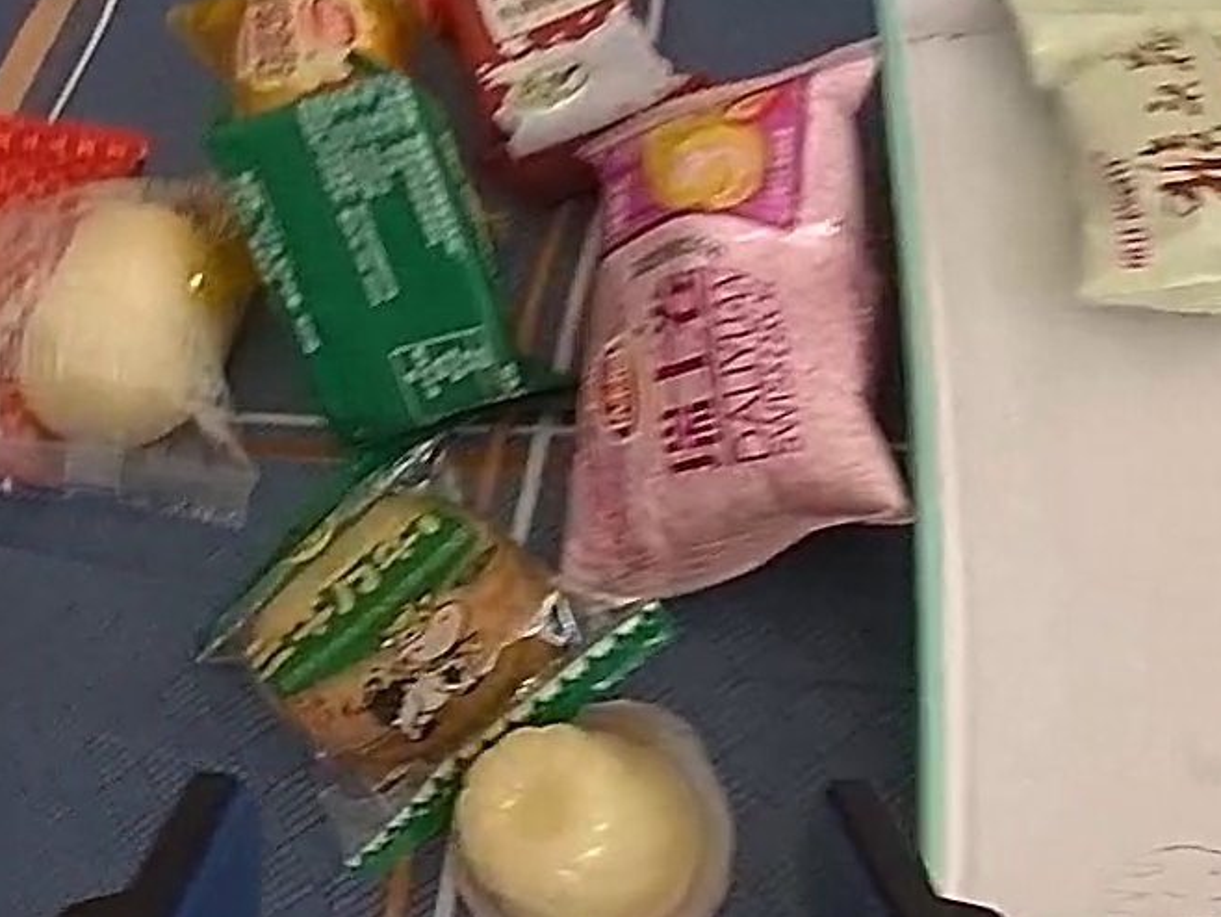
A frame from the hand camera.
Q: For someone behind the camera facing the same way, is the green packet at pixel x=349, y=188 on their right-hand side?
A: No
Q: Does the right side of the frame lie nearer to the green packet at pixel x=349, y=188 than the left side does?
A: No
